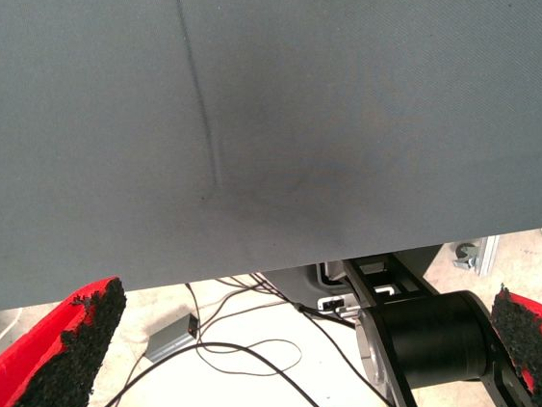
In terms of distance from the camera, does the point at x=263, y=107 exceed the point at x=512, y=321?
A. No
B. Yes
B.
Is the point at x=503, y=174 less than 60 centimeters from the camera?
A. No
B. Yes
B.
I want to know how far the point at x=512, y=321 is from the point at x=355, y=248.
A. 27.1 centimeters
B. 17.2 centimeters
B.
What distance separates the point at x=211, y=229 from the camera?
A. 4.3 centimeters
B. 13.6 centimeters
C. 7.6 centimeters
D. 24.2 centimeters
D.
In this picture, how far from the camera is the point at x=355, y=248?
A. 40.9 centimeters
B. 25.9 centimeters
B.
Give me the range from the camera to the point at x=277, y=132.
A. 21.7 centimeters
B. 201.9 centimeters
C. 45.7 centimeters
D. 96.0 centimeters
A.
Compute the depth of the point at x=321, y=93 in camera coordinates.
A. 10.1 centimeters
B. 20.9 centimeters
B.
